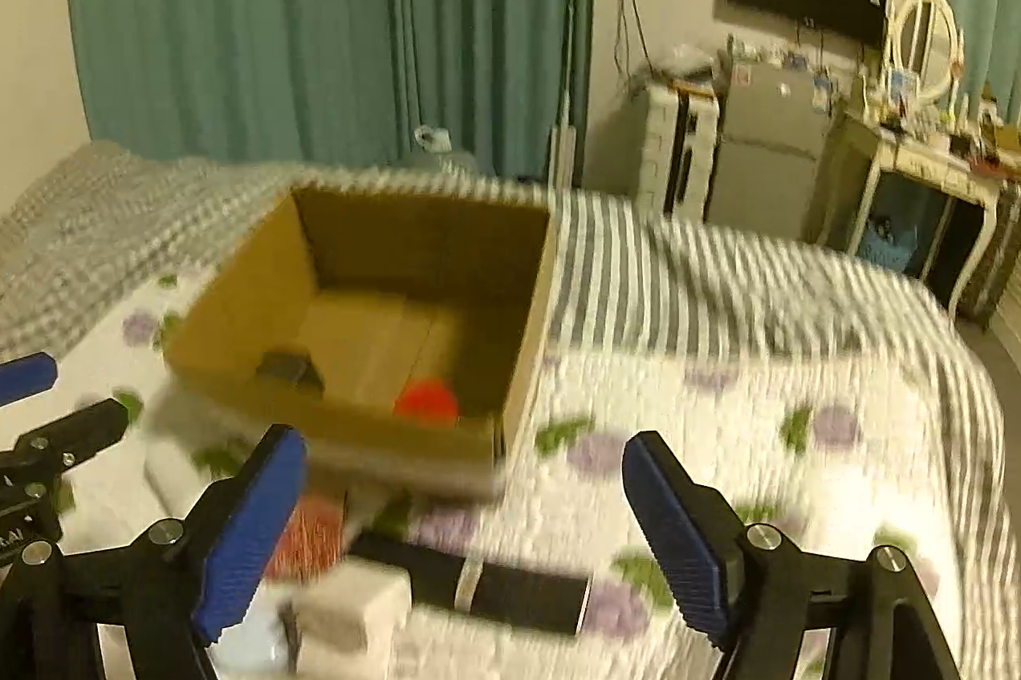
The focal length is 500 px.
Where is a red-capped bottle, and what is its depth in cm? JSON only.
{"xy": [427, 402], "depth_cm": 28.0}
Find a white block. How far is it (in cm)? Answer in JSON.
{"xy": [355, 614], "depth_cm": 21.3}
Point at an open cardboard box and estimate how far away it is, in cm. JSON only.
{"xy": [355, 420], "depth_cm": 24.7}
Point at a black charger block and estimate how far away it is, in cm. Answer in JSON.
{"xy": [290, 368], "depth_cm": 34.7}
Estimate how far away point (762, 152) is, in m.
1.509
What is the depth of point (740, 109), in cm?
145.2
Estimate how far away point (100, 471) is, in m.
0.287
